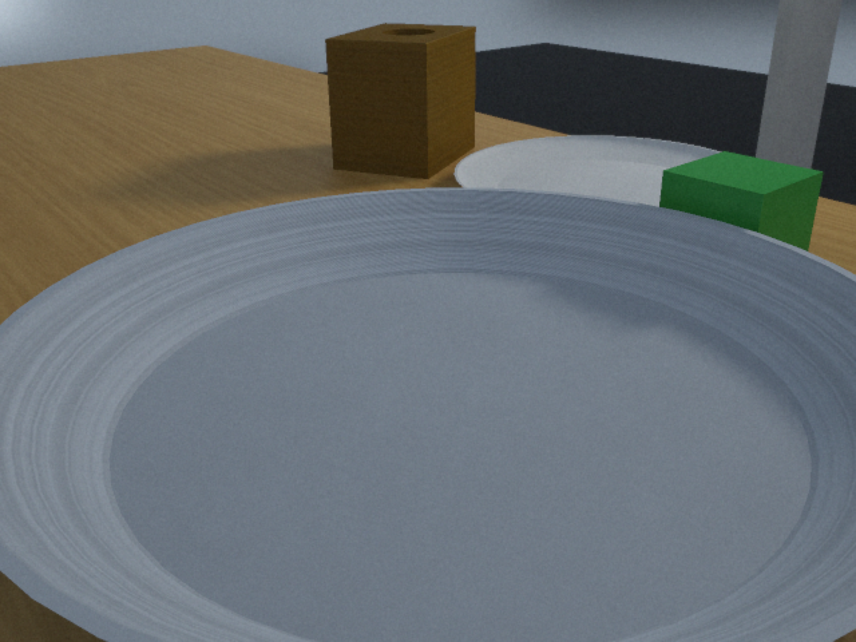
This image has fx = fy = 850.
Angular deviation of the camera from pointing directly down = 64°
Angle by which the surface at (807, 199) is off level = 90°
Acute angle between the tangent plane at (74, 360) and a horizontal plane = 40°
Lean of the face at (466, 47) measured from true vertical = 0°
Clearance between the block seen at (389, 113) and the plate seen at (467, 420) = 0.126 metres
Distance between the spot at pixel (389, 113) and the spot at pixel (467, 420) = 0.290 metres
